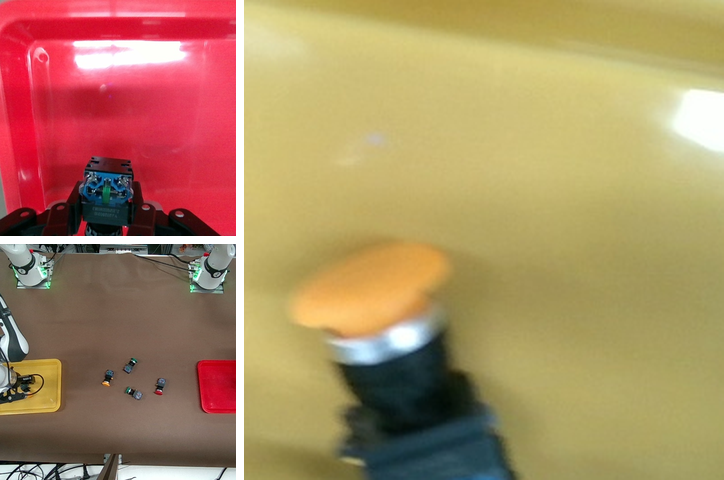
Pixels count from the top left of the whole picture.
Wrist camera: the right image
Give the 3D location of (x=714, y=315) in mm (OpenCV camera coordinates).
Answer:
(62, 21, 199)

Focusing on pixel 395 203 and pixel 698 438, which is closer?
pixel 395 203

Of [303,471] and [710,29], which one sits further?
[303,471]

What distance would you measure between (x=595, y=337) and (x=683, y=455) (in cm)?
4.5

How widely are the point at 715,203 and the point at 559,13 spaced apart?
0.219 feet

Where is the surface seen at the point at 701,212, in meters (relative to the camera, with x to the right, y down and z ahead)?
(0.056, -0.007, 0.193)

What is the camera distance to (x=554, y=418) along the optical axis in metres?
0.200

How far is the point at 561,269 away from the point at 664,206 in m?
0.031

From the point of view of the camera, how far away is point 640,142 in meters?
0.188

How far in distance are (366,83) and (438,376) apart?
0.076 meters

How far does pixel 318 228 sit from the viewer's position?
0.595 feet

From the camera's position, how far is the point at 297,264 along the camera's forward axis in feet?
0.598

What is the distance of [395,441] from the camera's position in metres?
0.165

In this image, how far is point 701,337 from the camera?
200 mm

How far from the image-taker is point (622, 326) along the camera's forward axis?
0.646 ft

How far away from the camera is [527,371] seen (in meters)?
0.196

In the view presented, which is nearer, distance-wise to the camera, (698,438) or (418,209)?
(418,209)
